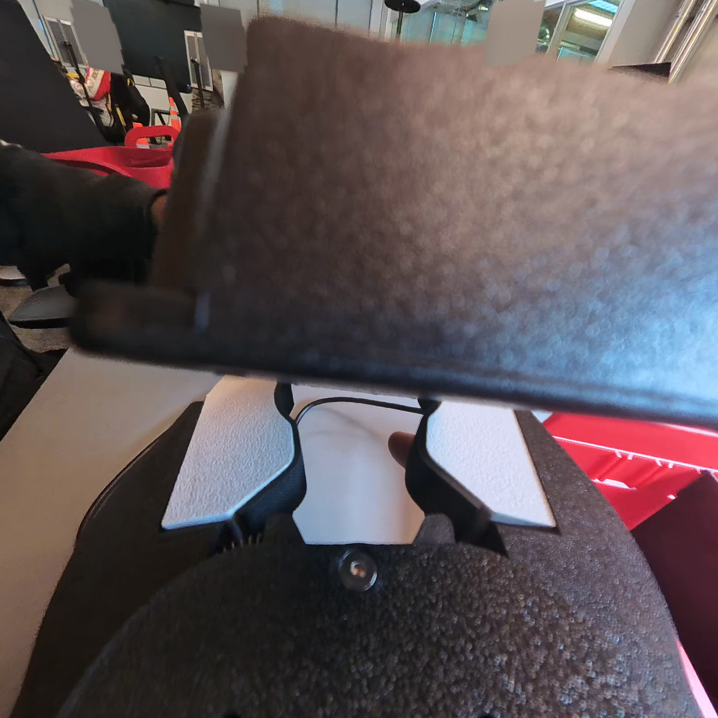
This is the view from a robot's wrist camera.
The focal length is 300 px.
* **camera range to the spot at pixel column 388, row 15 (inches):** 182.7
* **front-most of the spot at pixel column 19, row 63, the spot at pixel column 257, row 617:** spot at pixel column 257, row 617
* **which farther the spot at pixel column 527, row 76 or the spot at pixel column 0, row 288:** spot at pixel column 0, row 288
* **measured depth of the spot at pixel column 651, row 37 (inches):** 138.0
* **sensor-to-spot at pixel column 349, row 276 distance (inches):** 1.5
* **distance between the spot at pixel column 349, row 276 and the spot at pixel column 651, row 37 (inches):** 241.3
